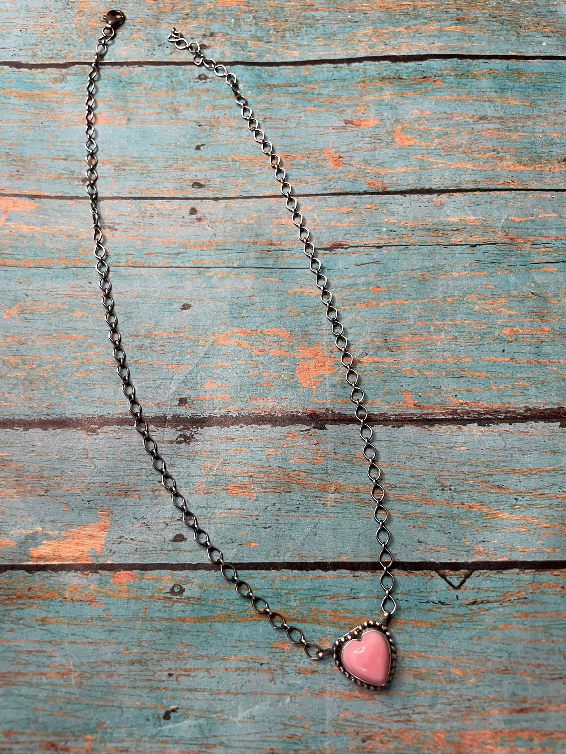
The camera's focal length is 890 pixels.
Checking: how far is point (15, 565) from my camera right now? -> about 29.3 cm
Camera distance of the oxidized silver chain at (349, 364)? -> about 32.0 cm
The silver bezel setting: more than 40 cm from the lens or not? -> no
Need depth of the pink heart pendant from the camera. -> about 27.4 cm
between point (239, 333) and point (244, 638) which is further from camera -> point (239, 333)
